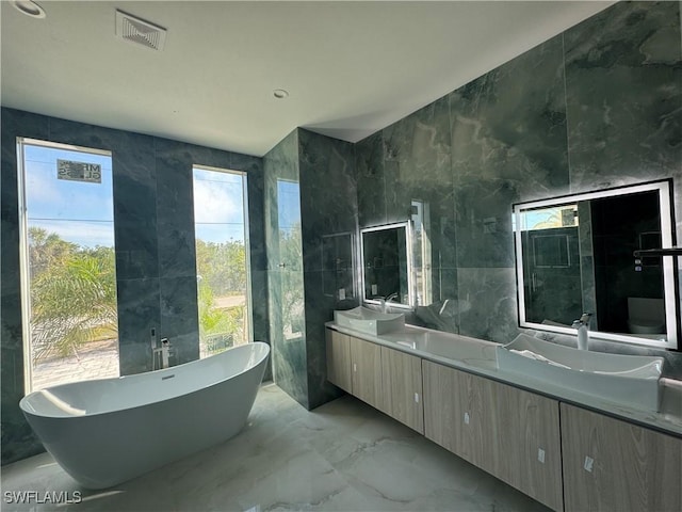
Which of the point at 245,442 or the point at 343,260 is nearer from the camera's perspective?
the point at 245,442

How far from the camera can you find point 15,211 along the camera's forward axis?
7.77 feet

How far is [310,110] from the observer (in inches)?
103

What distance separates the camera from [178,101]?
2355 mm

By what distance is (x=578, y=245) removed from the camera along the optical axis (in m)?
1.75

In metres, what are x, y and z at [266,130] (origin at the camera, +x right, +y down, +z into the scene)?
(-0.79, -1.34, 2.98)

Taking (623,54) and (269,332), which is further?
(269,332)

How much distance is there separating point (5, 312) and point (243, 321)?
2044 mm

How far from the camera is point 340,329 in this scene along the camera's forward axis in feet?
9.55

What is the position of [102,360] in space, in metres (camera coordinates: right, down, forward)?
(-2.33, 1.02, 2.72)

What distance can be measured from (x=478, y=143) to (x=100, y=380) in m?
3.82

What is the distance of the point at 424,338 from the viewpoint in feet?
7.85

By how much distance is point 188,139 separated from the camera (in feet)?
10.3

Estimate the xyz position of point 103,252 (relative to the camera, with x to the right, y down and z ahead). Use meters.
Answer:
(-2.34, -0.04, 2.75)

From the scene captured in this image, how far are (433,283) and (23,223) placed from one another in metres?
3.68

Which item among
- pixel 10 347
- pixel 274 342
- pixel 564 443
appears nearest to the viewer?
pixel 564 443

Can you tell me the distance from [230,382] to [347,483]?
1204mm

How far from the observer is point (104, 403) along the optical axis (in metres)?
2.47

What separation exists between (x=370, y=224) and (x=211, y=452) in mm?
2663

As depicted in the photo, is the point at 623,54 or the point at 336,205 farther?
the point at 336,205

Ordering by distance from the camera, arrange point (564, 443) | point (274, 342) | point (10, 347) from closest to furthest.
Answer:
point (564, 443)
point (10, 347)
point (274, 342)

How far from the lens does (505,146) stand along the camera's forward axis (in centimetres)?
204

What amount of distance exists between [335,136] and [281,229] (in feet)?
4.14
